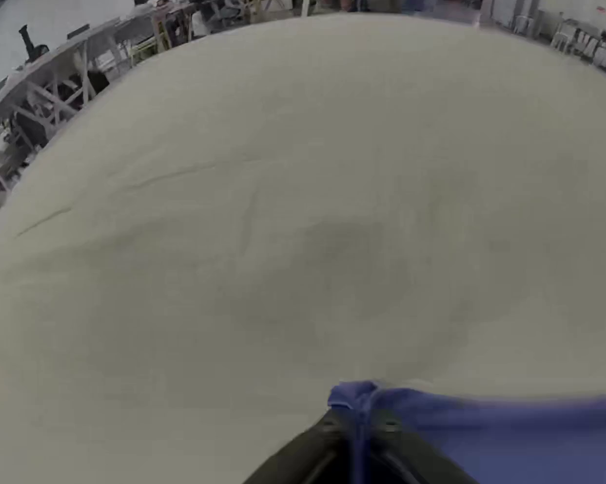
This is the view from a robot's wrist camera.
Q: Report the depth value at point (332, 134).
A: 23.9 centimeters.
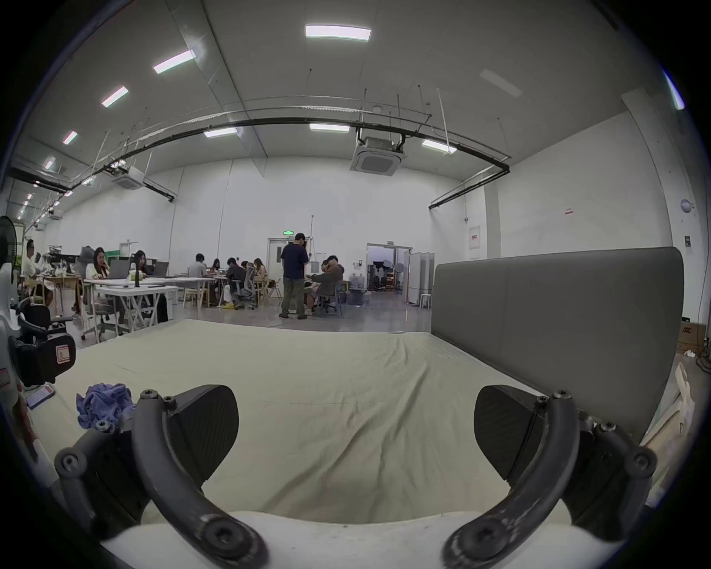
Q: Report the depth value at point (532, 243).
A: 519.4 centimeters.
